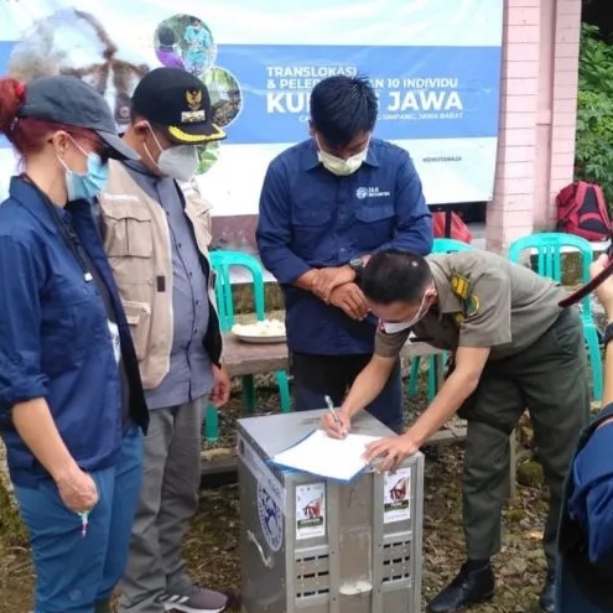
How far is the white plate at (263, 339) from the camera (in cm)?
366.6
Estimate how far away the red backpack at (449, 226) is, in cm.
560.2
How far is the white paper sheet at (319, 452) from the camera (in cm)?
253.3
